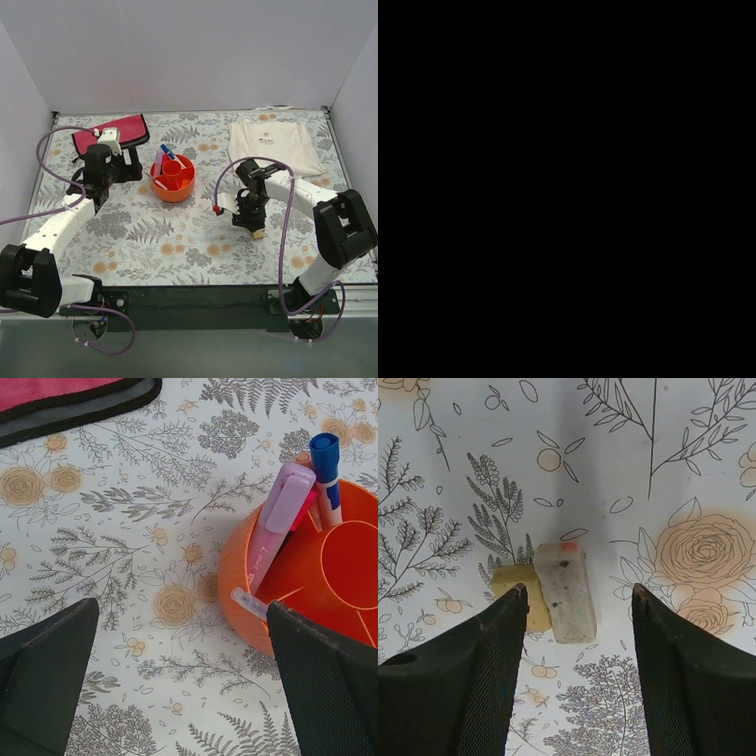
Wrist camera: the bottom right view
L/R offset to the grey-white speckled block @ <567, 591>:
left by 0.2 inches
L/R offset to the small tan block @ <538, 610>:
left by 0.7 inches
range to the small tan block @ <538, 610>:
6.7 inches
